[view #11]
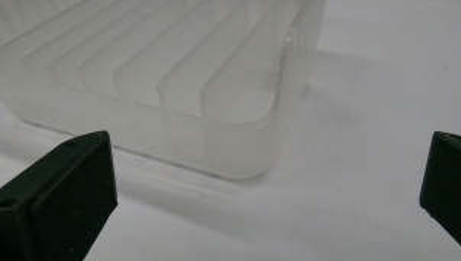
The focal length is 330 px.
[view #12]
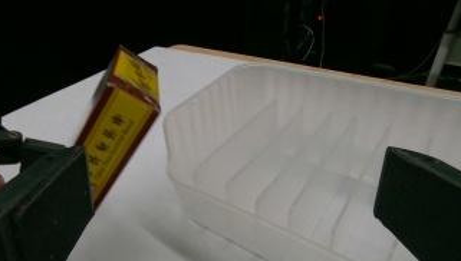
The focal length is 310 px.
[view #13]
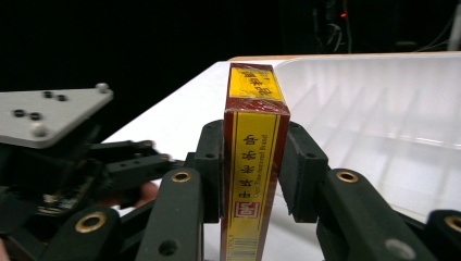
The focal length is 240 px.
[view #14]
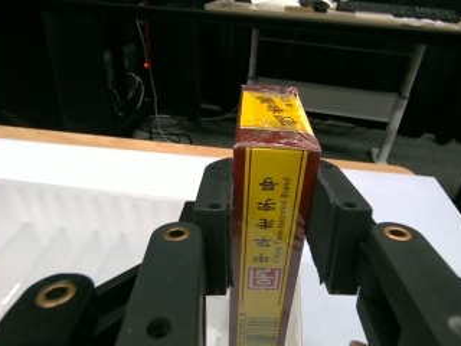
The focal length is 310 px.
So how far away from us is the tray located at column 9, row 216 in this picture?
9.3 in

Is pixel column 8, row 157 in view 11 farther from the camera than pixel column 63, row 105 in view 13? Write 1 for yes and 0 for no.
1

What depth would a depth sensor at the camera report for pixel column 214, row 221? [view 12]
9.3 in

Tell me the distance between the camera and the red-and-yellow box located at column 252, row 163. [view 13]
3.5 in

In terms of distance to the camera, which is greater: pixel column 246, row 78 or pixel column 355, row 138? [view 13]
pixel column 355, row 138

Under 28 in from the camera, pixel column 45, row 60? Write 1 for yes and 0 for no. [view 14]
0

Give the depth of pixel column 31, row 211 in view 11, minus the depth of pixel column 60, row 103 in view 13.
-3.0 in

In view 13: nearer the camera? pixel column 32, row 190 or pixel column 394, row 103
pixel column 32, row 190

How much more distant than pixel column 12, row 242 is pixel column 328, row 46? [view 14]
53.3 in

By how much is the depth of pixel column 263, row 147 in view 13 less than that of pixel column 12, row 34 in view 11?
6.8 in

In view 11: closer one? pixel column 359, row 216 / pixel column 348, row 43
pixel column 359, row 216

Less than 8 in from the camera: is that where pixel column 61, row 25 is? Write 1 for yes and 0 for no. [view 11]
0

